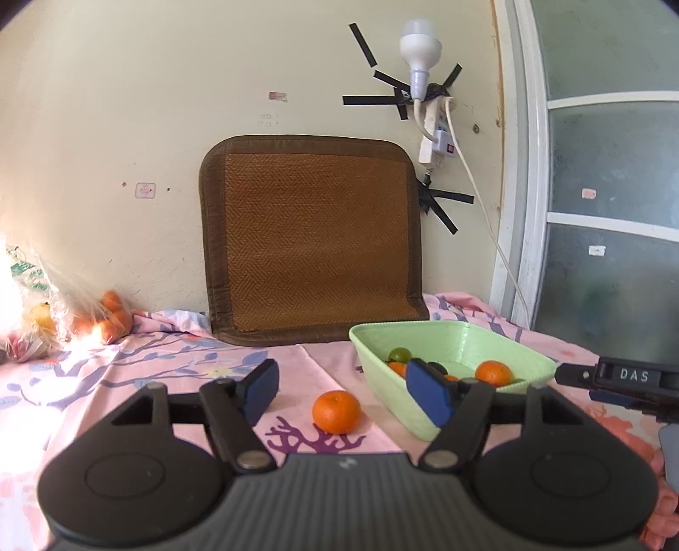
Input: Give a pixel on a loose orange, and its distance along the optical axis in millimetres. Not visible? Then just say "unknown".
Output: <336, 412>, 218 mm
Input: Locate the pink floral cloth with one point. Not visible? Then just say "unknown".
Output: <170, 373>
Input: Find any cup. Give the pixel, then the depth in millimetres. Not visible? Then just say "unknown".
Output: unknown
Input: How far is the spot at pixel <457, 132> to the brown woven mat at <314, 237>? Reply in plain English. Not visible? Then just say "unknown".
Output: Measured point to point, the spot at pixel <457, 132> and the brown woven mat at <314, 237> are 398 mm apart.
